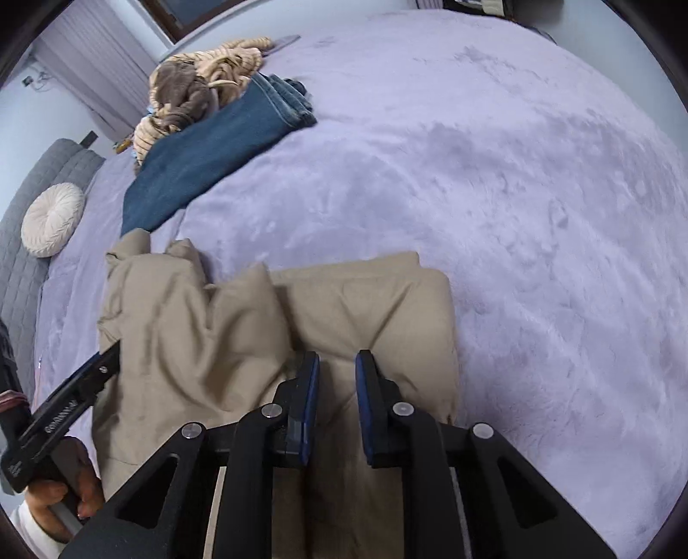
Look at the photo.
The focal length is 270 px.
**How far is point <238, 180> from where the picture was taken?**
33.2 centimetres

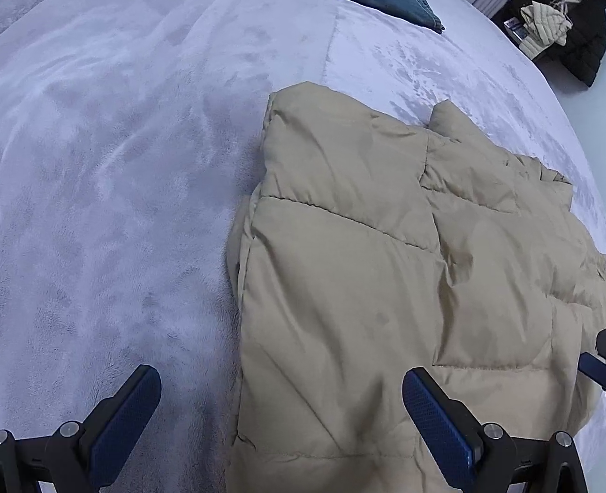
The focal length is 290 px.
**How far is point <56, 350> from where the picture was taken?**
11.4 centimetres

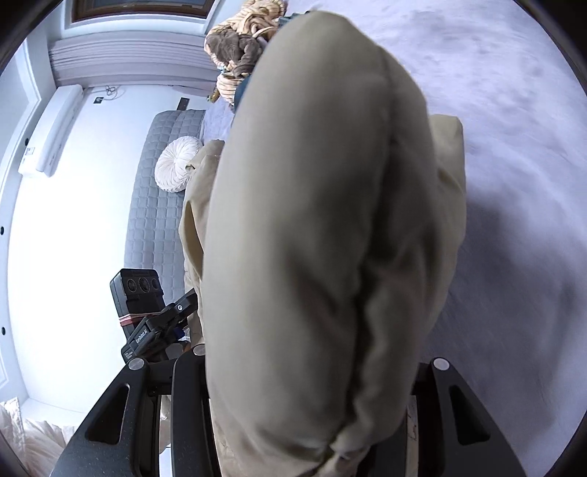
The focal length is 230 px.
**How far is point <340, 316> from where the picture was taken?**
5.7 centimetres

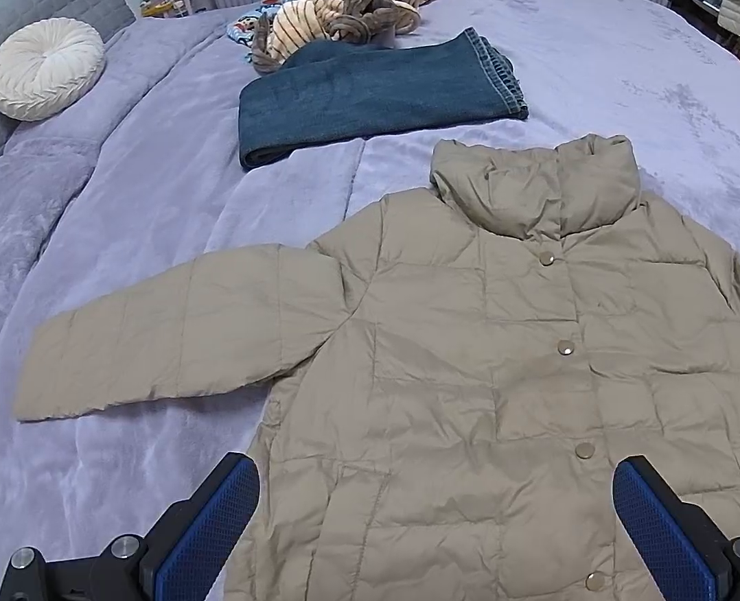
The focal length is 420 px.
**How far is point <658, 563> from where the picture was taken?**
6.4 centimetres

